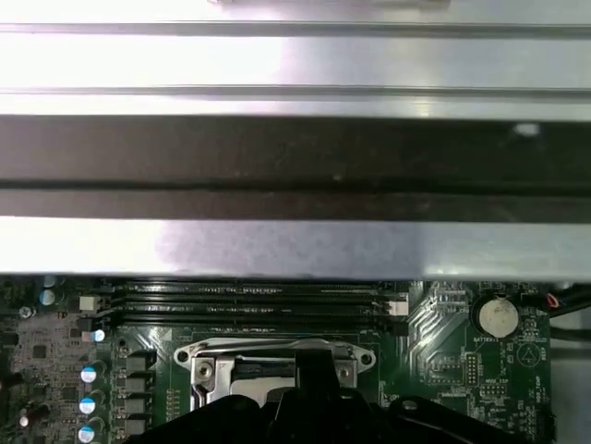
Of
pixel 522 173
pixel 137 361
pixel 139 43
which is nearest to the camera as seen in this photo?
pixel 522 173

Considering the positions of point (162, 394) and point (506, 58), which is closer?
point (162, 394)

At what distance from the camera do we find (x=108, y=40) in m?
0.220

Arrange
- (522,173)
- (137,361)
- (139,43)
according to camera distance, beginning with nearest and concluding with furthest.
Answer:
1. (522,173)
2. (137,361)
3. (139,43)

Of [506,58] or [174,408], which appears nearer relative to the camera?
[174,408]

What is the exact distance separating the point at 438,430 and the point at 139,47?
0.242m

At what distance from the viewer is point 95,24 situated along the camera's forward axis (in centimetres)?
22.0

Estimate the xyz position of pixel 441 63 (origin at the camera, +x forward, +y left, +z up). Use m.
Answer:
(0.220, -0.090, 0.098)

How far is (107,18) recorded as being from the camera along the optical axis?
21.9 cm

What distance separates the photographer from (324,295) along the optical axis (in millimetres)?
187

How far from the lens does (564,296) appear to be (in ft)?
0.653

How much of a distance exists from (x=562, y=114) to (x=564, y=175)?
23.1cm

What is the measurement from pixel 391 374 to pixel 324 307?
1.91 inches

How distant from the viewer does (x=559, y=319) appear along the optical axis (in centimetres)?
20.4

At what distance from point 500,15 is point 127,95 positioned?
0.231 meters

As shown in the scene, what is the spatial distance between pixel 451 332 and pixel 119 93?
0.233 metres

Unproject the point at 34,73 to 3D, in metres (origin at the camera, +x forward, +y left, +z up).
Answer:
(0.219, 0.157, 0.092)

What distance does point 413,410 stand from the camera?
0.342 ft

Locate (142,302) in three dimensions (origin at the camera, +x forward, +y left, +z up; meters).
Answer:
(0.187, 0.077, -0.039)

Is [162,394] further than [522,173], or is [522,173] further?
[162,394]

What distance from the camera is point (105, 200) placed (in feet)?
0.136

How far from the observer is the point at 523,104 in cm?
22.1
